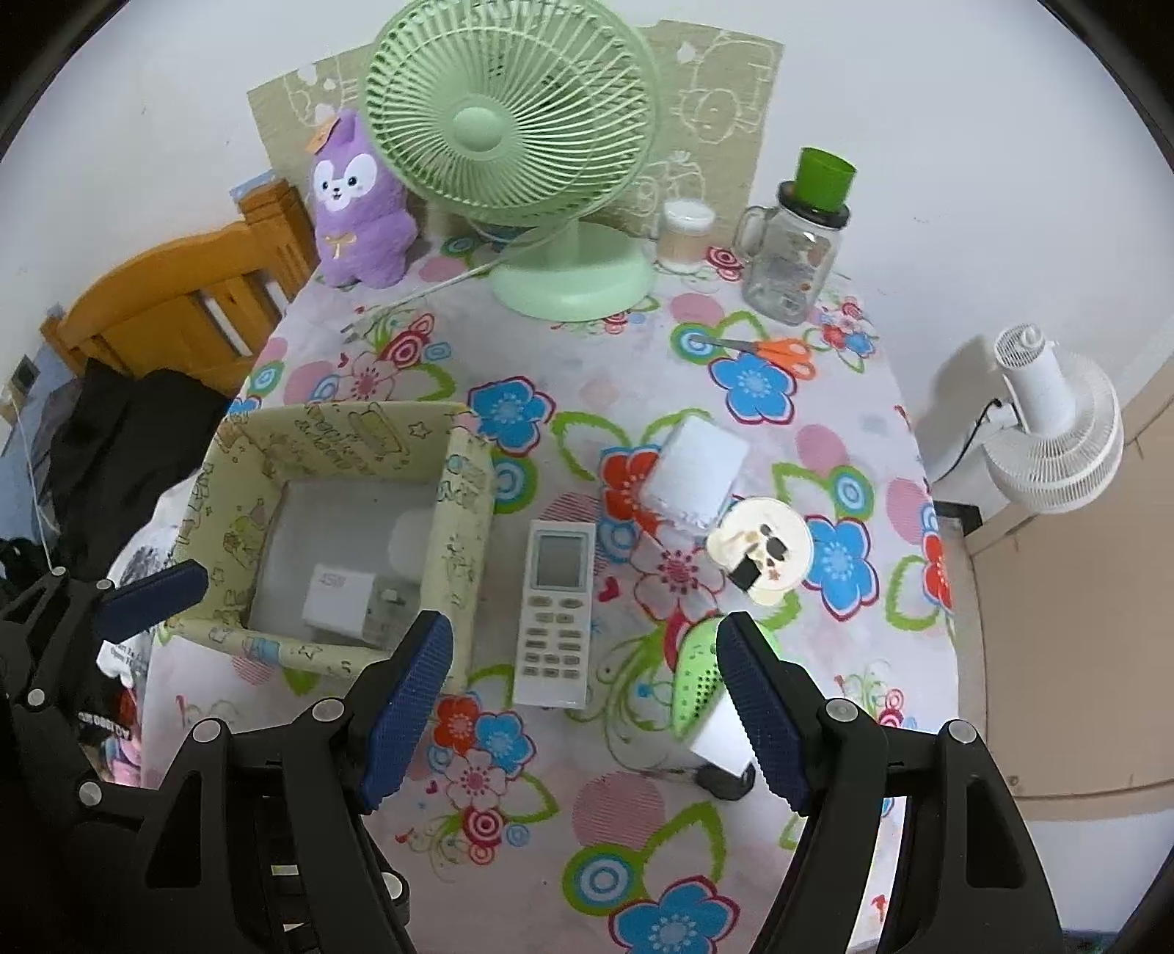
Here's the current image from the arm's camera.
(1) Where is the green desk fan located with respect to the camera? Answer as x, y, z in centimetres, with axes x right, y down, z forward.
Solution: (-4.8, -22.9, 20.8)
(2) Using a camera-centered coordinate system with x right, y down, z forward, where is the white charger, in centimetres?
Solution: (-16.1, 5.9, 25.9)
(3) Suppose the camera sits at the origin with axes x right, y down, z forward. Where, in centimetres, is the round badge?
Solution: (12.8, 3.1, 30.2)
